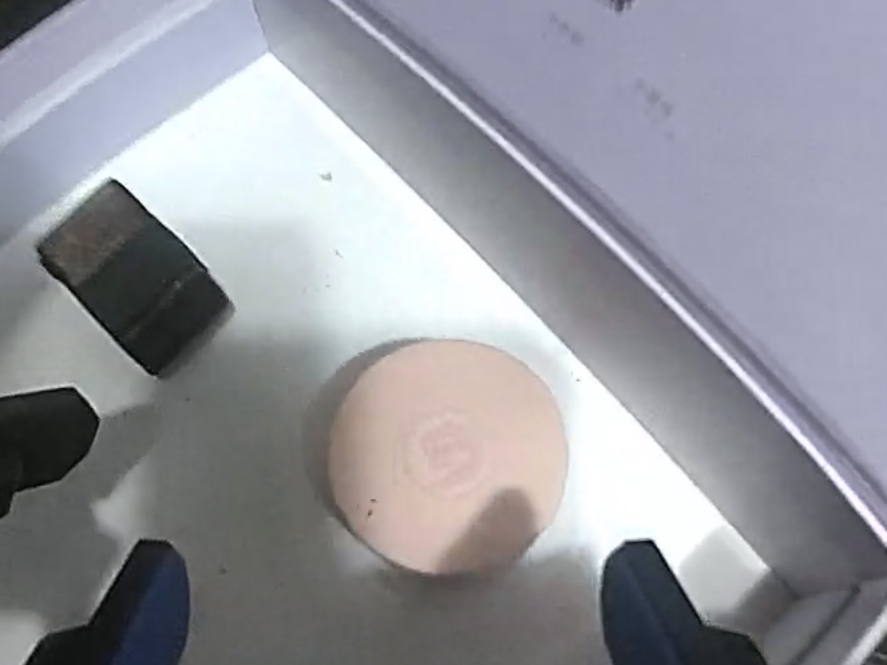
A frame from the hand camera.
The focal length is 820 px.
- What's the depth of the block in this frame?
- 182 millimeters
- Check whether the puck measures more than 20 millimeters from side to side.
- yep
- What's the camera depth reading for the puck?
- 169 millimeters
